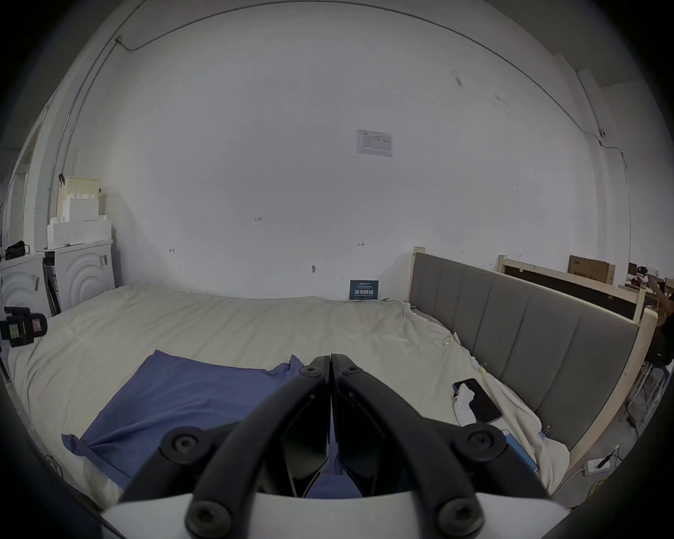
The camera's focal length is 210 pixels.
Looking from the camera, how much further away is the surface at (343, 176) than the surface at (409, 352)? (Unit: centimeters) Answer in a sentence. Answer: The difference in camera distance, the surface at (343, 176) minus the surface at (409, 352), is 48.9 centimeters.
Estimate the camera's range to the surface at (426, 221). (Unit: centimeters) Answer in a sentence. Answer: Seen from the camera, the surface at (426, 221) lies at a depth of 121.7 centimeters.
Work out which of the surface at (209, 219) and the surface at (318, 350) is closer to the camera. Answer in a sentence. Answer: For the surface at (209, 219) versus the surface at (318, 350), closer to the camera is the surface at (318, 350).
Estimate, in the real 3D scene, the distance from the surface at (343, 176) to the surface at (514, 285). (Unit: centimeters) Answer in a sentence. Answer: The surface at (343, 176) and the surface at (514, 285) are 101.0 centimeters apart.
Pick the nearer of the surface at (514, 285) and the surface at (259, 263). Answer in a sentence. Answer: Of the surface at (514, 285) and the surface at (259, 263), the one in front from the camera's view is the surface at (514, 285).
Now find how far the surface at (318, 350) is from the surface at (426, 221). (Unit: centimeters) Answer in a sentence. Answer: The distance separating the surface at (426, 221) and the surface at (318, 350) is roughly 102.0 centimeters.
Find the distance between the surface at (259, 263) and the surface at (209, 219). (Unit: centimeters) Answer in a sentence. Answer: The vector from the surface at (259, 263) to the surface at (209, 219) has a length of 43.2 centimeters.
